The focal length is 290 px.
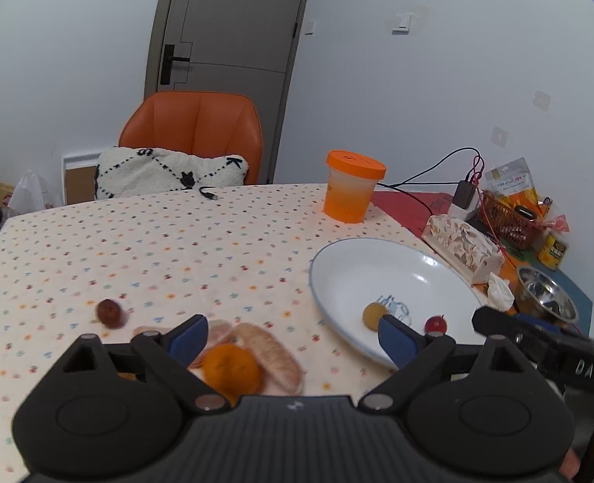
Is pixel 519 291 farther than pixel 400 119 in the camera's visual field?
No

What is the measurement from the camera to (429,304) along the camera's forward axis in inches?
12.31

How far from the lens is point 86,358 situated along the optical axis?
7.2 cm

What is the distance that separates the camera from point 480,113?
0.727 metres

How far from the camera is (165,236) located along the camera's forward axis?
1.153ft

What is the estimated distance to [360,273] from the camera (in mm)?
335

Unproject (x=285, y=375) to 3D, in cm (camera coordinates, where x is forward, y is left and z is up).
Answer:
(18.6, 0.8, -9.3)

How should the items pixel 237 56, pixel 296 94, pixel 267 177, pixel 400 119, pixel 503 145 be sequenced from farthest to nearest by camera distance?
pixel 267 177, pixel 296 94, pixel 237 56, pixel 400 119, pixel 503 145

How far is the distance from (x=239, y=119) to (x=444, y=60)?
0.757 metres

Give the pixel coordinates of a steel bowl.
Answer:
(548, 297)

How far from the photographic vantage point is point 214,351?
0.185 meters

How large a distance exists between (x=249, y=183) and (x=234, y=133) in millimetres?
170

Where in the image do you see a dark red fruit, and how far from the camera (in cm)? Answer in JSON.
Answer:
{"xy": [109, 311], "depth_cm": 20.5}

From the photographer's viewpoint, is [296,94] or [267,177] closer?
[296,94]

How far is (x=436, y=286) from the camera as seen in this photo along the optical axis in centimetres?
32.7

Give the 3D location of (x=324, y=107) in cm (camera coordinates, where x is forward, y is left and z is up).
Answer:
(139.0, -14.4, 69.9)

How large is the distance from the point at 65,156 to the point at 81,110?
10.62 inches

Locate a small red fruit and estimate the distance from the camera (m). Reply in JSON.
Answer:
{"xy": [435, 324], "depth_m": 0.263}

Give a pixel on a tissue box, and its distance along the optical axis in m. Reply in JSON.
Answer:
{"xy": [463, 247], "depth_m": 0.397}

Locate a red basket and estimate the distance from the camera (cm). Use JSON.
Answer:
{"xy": [510, 224], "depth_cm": 60.5}

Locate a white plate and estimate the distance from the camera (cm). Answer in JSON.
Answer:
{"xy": [375, 248], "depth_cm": 35.6}

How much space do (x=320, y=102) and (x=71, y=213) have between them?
135.9cm

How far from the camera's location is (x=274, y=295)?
11.62 inches
